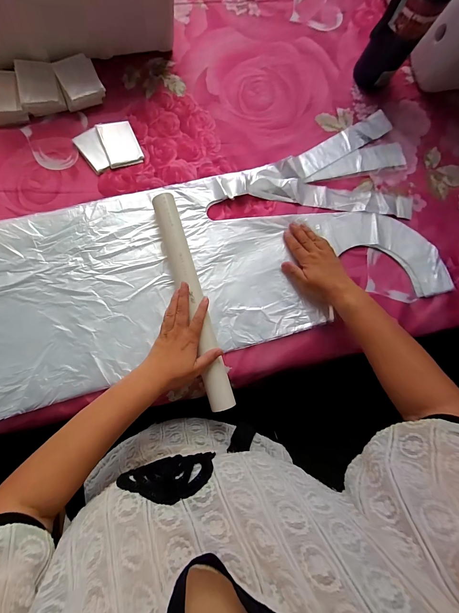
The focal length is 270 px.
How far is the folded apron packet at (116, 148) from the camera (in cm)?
49.9
